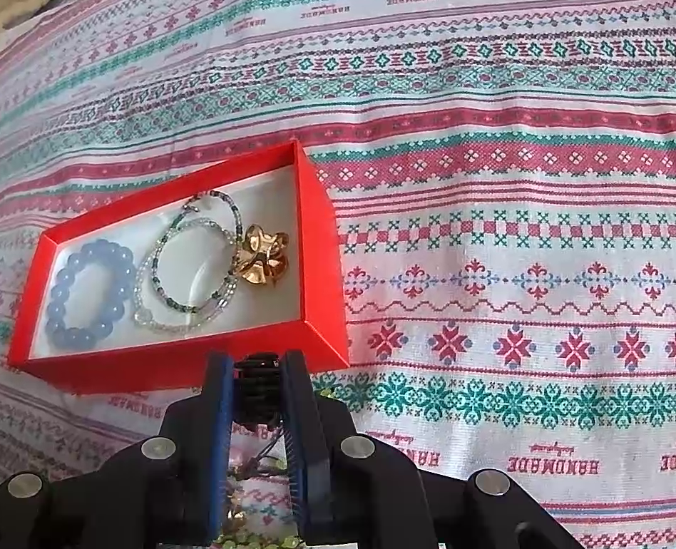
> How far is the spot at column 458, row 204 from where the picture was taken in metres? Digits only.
0.209
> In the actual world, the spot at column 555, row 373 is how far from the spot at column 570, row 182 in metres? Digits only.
0.094
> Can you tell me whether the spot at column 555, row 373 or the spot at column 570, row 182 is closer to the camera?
spot at column 555, row 373
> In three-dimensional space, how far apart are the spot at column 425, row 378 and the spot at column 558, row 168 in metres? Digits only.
0.124
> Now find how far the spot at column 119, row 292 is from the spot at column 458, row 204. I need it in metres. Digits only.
0.176
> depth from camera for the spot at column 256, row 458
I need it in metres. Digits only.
0.185
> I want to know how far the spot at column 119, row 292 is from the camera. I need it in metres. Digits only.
0.205
